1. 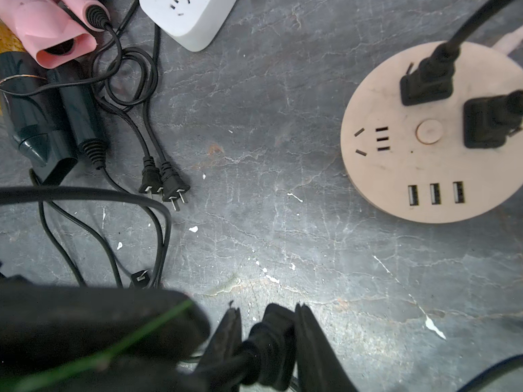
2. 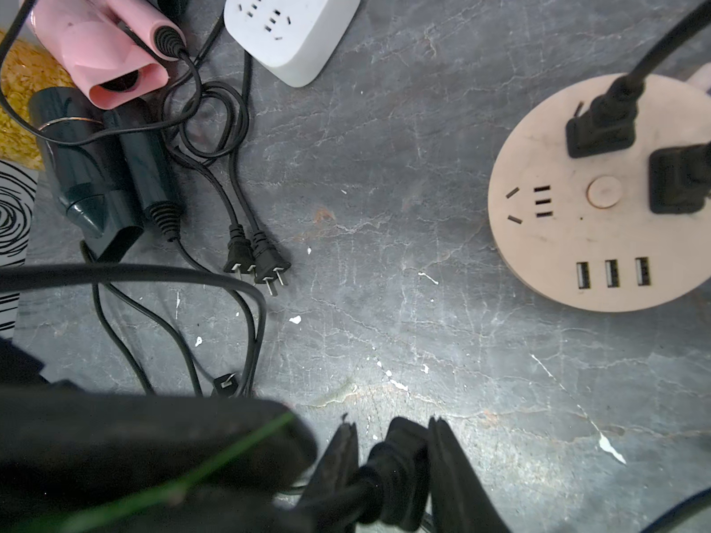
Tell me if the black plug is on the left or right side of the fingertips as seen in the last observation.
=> Left
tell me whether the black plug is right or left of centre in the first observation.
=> Left
